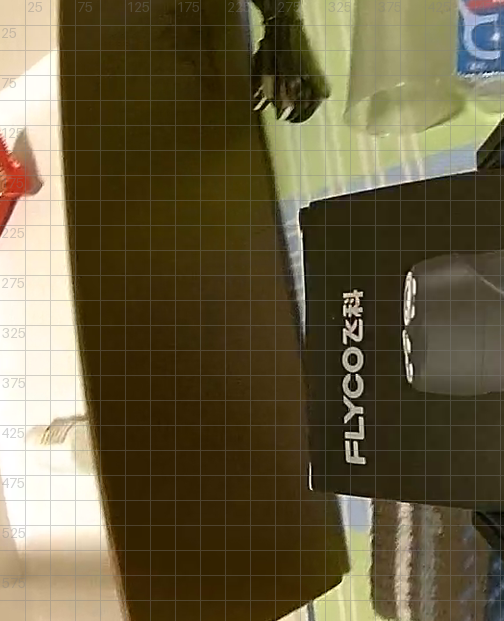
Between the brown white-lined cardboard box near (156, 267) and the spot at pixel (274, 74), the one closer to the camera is the brown white-lined cardboard box near (156, 267).
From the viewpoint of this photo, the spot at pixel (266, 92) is 26.8 cm away.
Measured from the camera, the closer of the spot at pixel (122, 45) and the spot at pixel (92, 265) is the spot at pixel (92, 265).
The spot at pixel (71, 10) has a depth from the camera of 19.5 cm.
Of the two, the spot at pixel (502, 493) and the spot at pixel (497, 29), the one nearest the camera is the spot at pixel (502, 493).
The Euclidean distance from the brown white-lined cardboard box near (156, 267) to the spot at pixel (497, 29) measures 13.0 cm.
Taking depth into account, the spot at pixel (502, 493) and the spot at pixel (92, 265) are 12.6 cm apart.
